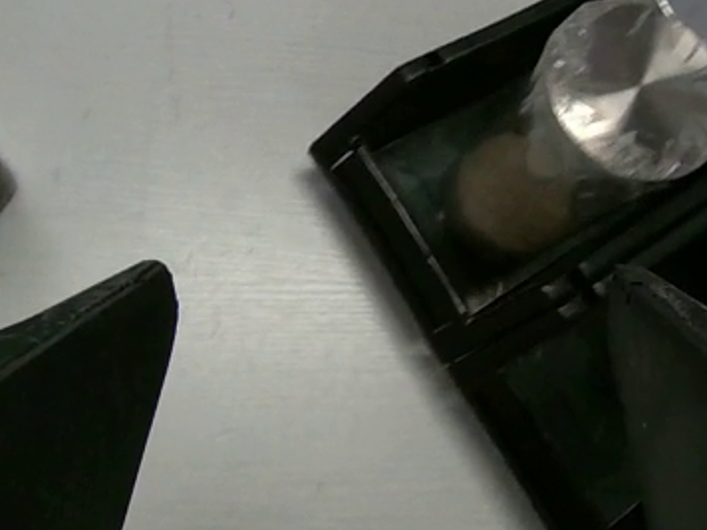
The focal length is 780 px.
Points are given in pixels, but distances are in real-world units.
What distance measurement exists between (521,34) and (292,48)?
0.124m

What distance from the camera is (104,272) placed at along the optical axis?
37.0 centimetres

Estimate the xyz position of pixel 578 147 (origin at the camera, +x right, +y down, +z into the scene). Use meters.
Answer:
(0.075, -0.039, 0.251)

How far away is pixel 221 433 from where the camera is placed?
363 millimetres

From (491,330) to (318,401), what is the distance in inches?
3.58

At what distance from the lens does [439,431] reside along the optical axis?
14.90 inches

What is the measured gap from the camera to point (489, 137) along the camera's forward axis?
373 mm

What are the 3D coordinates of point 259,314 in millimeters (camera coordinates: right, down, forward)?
(-44, 23, 377)

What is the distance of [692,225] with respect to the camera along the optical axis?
33.5 centimetres

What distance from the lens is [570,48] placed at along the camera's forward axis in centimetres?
25.4

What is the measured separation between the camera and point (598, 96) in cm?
25.3

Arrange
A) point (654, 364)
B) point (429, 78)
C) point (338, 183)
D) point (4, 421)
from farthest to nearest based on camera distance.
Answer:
point (338, 183) > point (429, 78) > point (654, 364) > point (4, 421)

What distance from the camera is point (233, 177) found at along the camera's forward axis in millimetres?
389

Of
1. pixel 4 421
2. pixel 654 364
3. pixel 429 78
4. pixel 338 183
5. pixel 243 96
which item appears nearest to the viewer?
pixel 4 421

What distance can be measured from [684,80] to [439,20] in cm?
19.3

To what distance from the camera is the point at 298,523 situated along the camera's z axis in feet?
1.183

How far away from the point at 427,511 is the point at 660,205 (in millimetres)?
176

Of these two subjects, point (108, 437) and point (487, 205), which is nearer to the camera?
point (108, 437)

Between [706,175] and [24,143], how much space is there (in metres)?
0.319

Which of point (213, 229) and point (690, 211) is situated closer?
point (690, 211)

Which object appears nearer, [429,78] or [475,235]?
[429,78]

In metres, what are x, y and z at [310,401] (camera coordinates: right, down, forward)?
(-0.019, 0.063, 0.372)

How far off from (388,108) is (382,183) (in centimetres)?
3.4
